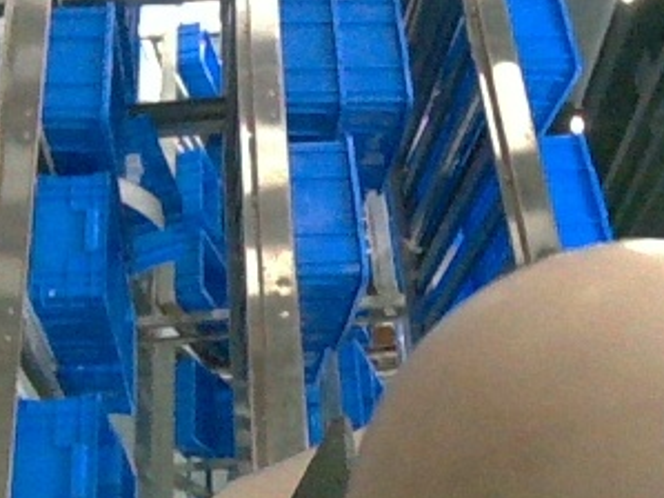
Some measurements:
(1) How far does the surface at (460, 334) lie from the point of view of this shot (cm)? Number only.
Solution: 8.3
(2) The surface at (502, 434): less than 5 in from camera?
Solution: Yes.
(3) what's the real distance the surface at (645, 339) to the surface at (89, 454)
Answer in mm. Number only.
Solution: 1774
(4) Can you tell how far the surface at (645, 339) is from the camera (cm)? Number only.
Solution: 7.5
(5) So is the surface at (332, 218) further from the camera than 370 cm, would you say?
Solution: No.
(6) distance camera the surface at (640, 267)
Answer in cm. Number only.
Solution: 8.1
